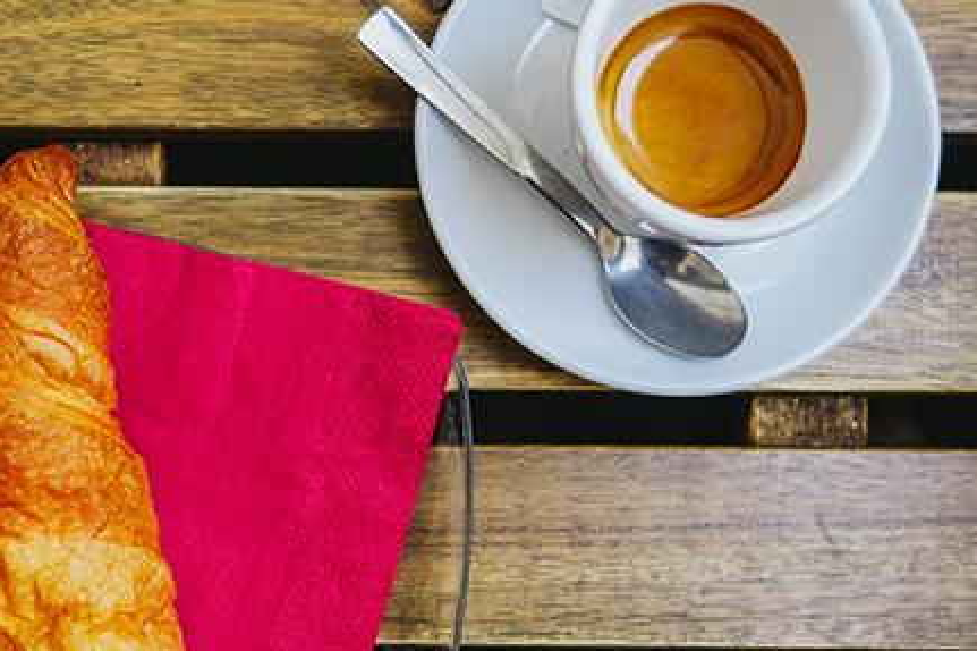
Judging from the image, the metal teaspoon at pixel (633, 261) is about 4.5 inches long.
